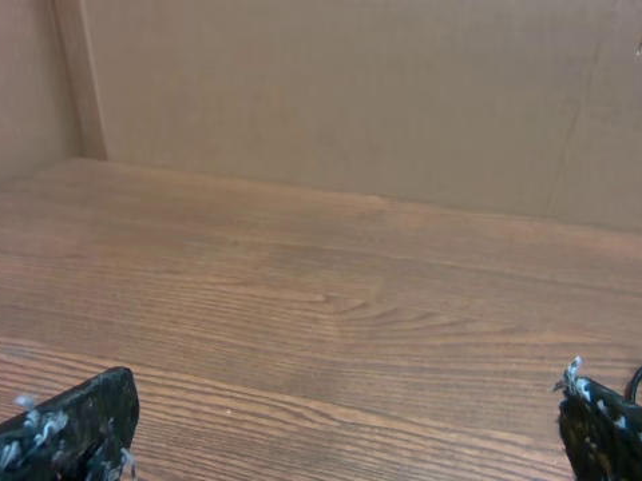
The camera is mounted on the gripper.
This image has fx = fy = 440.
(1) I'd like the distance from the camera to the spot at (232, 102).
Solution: 626 mm.
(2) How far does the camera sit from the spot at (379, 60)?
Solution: 549 mm.
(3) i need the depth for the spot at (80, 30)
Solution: 637 mm.
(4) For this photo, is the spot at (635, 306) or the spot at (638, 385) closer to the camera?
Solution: The spot at (638, 385).
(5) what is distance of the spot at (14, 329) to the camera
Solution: 369 mm.
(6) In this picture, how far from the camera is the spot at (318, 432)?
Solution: 285 mm.
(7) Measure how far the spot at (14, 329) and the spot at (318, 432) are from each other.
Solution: 265 mm.
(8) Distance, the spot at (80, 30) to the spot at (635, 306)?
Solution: 780 mm.
